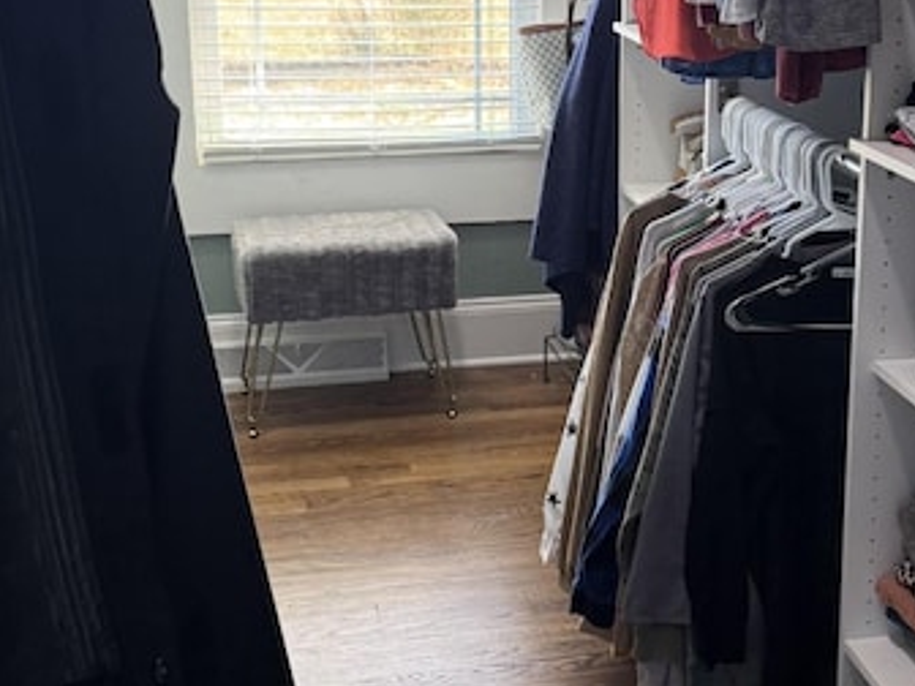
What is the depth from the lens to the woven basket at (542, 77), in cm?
434.8
